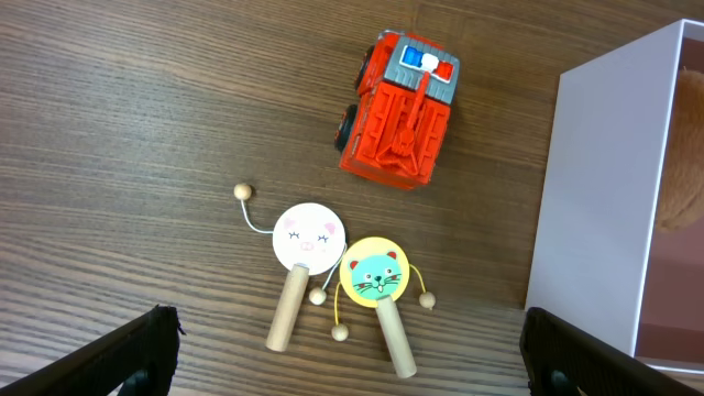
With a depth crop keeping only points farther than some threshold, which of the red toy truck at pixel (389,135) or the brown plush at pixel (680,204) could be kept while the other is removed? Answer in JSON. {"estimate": "the brown plush"}
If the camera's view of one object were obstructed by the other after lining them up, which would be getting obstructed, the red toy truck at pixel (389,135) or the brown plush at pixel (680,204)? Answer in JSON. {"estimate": "the brown plush"}
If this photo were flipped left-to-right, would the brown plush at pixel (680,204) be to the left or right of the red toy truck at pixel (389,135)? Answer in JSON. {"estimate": "left"}
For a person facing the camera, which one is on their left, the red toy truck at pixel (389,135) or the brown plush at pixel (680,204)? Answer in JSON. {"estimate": "the brown plush"}
